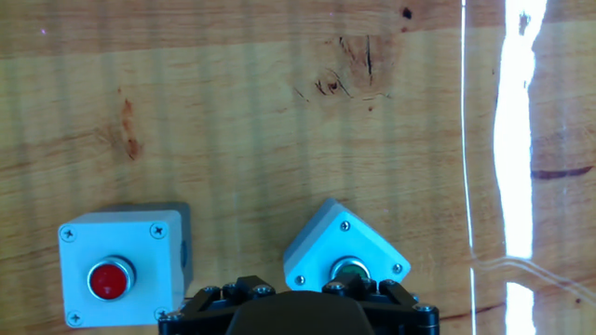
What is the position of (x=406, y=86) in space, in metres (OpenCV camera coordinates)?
(0.095, -0.080, 0.383)

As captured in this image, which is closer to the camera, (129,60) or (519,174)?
(129,60)

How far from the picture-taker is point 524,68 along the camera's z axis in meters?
0.390

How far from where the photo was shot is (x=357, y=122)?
383 mm

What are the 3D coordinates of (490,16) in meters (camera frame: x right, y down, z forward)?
(0.171, -0.143, 0.383)

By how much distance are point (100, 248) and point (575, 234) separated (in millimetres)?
424

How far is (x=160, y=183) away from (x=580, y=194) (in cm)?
39.6

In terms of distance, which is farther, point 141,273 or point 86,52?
point 86,52

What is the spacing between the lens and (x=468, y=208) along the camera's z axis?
0.400 meters

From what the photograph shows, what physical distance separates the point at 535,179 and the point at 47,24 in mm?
458

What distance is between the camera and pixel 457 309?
409 millimetres

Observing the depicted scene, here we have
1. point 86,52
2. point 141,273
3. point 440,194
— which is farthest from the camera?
point 440,194

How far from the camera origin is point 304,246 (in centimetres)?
33.5

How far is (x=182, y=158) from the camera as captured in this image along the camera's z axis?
374mm

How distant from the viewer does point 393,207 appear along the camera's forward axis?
0.394 meters

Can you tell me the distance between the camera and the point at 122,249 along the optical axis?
29.3 centimetres

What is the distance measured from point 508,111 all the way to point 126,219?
0.344 metres

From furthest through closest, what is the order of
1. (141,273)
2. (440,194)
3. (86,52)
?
(440,194), (86,52), (141,273)

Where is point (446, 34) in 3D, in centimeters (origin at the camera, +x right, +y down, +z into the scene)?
(13.1, -12.5, 38.2)

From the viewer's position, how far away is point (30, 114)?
359 mm

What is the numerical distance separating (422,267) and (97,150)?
31.4cm

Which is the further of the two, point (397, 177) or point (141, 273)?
point (397, 177)

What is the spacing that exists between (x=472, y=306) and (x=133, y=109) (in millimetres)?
365
